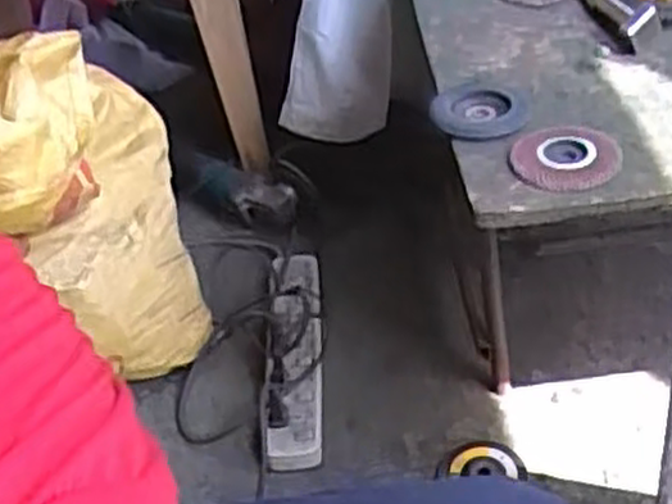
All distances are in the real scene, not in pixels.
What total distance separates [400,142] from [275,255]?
30.6 centimetres

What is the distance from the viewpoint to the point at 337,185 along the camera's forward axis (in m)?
1.421

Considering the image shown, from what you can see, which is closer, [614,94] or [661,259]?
[614,94]

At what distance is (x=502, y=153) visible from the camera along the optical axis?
0.832 m

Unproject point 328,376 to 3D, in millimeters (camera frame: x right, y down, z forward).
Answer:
(-7, 150, 1142)

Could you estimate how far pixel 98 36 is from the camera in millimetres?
1792

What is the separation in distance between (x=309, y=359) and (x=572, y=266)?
0.365 metres

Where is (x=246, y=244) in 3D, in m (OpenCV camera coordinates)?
(-0.121, -0.010, 1.362)

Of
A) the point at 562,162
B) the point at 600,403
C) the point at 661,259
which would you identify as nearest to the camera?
the point at 562,162

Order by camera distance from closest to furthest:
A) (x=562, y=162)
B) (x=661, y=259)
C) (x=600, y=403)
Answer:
(x=562, y=162) → (x=600, y=403) → (x=661, y=259)

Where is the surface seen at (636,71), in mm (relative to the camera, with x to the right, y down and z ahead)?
(295, -179, 903)

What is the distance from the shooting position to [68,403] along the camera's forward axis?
0.311 metres

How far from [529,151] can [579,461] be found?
43.0 cm

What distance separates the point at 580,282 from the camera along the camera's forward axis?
1219mm

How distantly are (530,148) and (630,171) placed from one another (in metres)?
0.088

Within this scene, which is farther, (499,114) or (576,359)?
(576,359)

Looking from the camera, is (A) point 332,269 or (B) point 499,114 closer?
(B) point 499,114

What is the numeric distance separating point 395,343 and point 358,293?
197 mm

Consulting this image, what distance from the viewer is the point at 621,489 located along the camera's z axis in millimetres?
1010

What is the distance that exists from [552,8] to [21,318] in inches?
33.24

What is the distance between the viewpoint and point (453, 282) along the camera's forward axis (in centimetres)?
124.5

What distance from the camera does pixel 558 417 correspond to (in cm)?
109.7

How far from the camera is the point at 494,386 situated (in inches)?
43.99
